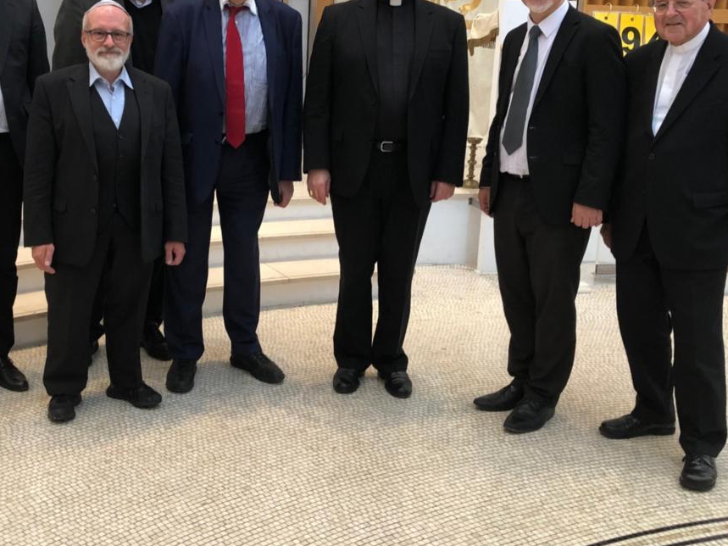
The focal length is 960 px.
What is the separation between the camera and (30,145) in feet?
9.05

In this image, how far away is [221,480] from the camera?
2.66 meters

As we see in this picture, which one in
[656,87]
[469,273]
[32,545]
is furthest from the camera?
[469,273]

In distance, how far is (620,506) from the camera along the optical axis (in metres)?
2.69

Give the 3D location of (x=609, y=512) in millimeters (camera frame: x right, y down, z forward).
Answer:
(654, 641, 2656)

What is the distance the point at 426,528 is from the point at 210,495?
0.58m

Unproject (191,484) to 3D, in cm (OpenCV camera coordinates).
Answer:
(-48, 58, 262)

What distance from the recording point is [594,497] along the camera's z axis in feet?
8.96

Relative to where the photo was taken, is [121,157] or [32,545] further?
[121,157]

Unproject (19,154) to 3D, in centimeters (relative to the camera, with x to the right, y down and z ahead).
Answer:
(-108, -37, 292)

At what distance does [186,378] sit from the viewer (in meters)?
3.25

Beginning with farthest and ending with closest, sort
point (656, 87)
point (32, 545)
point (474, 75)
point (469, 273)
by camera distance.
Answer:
point (474, 75), point (469, 273), point (656, 87), point (32, 545)

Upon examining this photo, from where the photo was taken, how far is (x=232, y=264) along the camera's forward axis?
10.8 feet

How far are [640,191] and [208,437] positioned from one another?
4.79 feet

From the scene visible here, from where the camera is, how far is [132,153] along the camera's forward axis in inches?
112

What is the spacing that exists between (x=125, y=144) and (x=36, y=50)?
1.61 ft

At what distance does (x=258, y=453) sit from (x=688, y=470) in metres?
1.23

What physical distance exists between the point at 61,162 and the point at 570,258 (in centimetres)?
157

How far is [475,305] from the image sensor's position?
171 inches

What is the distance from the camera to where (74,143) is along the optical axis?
2.77 m

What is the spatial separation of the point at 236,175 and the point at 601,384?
4.97 ft

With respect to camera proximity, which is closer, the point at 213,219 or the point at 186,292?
the point at 186,292
